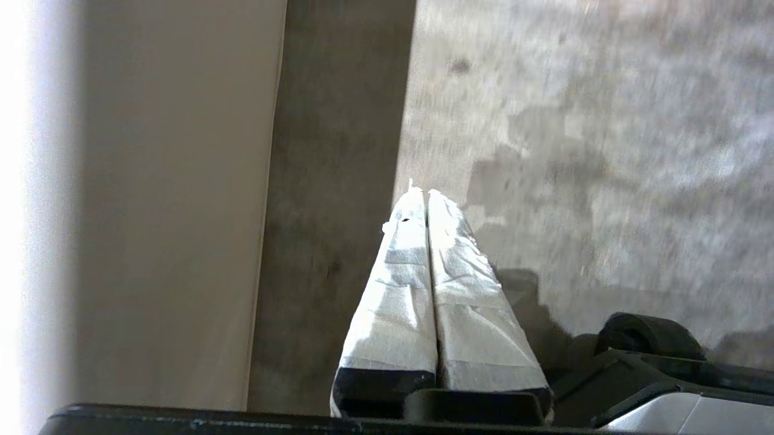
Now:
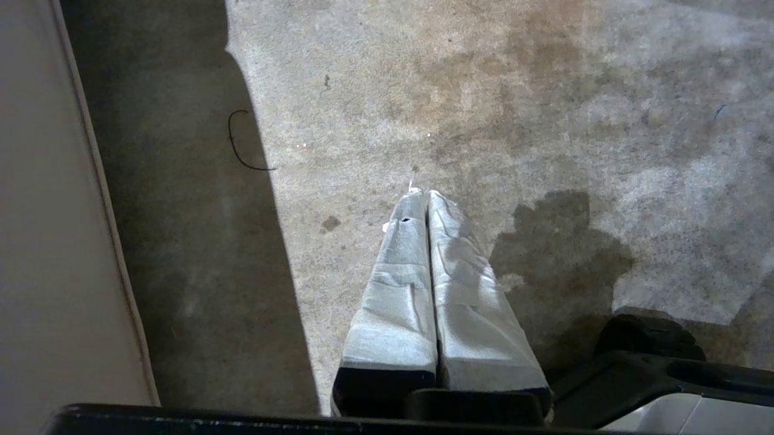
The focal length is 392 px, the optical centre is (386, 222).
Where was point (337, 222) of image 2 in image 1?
[467, 68]
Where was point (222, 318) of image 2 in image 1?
[319, 129]
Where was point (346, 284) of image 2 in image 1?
[454, 134]
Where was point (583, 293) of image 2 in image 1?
[679, 217]
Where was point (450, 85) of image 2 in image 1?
out of view
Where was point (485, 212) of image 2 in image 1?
[614, 105]
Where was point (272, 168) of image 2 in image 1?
out of view
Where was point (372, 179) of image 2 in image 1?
[516, 37]
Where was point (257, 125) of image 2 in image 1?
out of view
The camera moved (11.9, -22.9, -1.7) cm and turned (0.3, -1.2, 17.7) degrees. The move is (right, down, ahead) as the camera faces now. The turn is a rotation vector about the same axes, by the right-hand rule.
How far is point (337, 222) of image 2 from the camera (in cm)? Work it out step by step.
Match in image 1: (467, 68)
Lens distortion: small
Corrected for the turn = (467, 68) rotated by (-0.3, 1.2, -17.7) degrees = (425, 51)
Disparity in y = 51 − 222 = -171 px
Pixels from centre = 51 − 222 = -171 px
Depth = (focal length × move down − pixels from centre × move ahead) / disparity = (392 × (-22.9) − (-171) × (-1.7)) / (-171) = (-8976.8 − 290.7) / (-171) = -9267.5 / (-171) = 54.2 cm
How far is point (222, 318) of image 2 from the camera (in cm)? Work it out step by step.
Match in image 1: (319, 129)
Lens distortion: small
Corrected for the turn = (319, 129) rotated by (-0.3, 1.2, -17.7) degrees = (303, 155)
Disparity in y = 155 − 318 = -163 px
Pixels from centre = 155 − 222 = -67 px
Depth = (focal length × move down − pixels from centre × move ahead) / disparity = (392 × (-22.9) − (-67) × (-1.7)) / (-163) = (-8976.8 − 113.9) / (-163) = -9090.7 / (-163) = 55.8 cm
